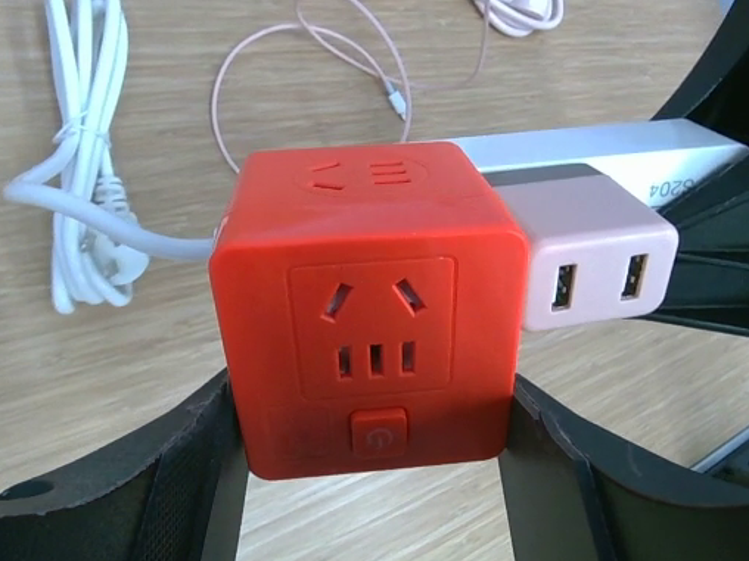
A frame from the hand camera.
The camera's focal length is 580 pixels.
For the shortest reach from an image edge to the pink adapter at pixel (603, 251), should the arm enter from the right or left edge?
right

Suppose someone exchanges the positions of the red plug cube at pixel (367, 265) and the pink adapter at pixel (603, 251); where would the red plug cube at pixel (367, 265) sit relative to the pink adapter at pixel (603, 251) in the photo, left or right?
right

